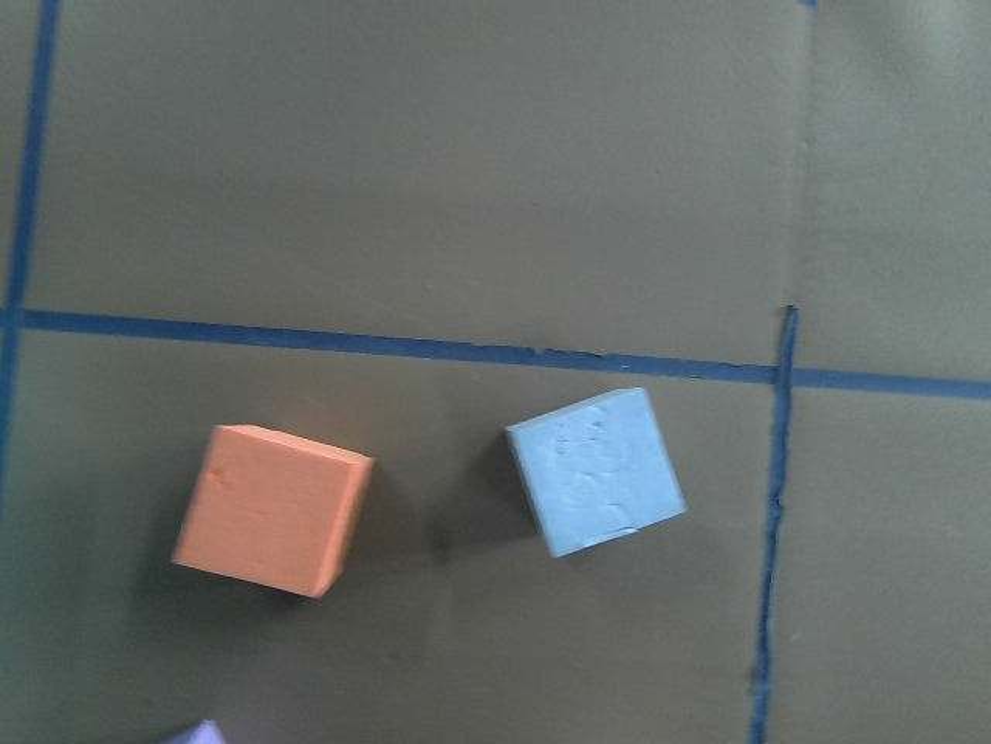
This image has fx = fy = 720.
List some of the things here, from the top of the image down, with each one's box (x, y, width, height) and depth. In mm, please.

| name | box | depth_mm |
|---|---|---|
| light blue cube | [506, 388, 180, 168] | 319 |
| orange cube | [173, 425, 200, 172] | 308 |

